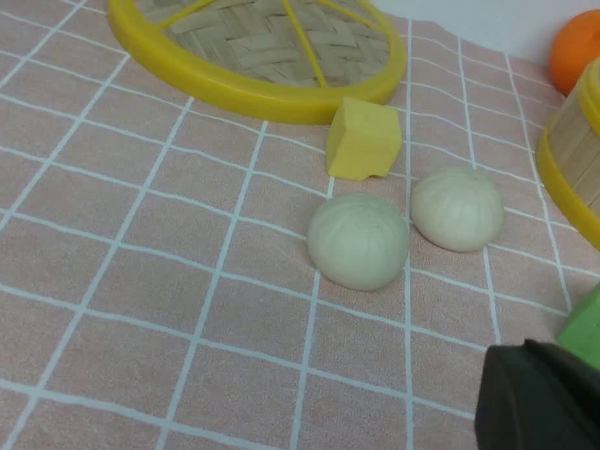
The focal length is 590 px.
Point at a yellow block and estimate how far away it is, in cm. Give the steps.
Position in the image: (364, 132)
Opposite edges: (354, 179), (373, 103)
Size in pixels = √((373 − 354)² + (179 − 103)²) = 78 px
True size ≈ 4.6 cm
Distance = focal length × true size / size in pixels = 590 × 4.6 / 78 = 34.8 cm
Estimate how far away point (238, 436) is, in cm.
23.0
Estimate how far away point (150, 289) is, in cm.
26.6
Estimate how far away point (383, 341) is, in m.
0.286
